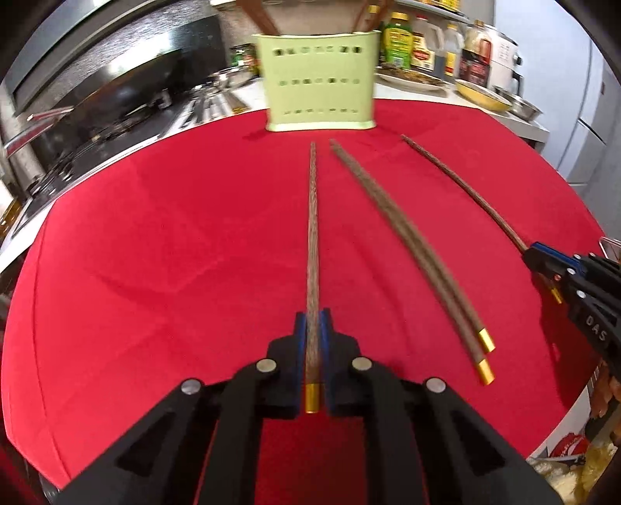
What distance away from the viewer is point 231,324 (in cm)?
13.5

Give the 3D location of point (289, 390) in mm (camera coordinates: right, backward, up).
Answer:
(-6, -67, -40)

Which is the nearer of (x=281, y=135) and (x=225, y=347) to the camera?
(x=225, y=347)

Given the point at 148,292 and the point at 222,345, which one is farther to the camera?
the point at 148,292

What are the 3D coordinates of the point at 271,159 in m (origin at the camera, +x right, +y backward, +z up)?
(-0.041, -0.234, 0.108)

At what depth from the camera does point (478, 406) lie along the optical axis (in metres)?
0.093

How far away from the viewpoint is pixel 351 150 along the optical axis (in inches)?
9.28

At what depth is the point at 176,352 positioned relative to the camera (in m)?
0.124

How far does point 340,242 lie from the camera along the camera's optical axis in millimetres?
165

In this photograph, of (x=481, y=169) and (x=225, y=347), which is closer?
(x=225, y=347)

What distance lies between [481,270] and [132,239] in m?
0.302

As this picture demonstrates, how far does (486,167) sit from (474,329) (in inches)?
8.93

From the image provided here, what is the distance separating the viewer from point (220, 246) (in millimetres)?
169

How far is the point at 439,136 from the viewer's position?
0.262 m

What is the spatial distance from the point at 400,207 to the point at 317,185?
0.242 ft

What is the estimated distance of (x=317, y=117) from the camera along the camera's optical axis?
0.263 meters
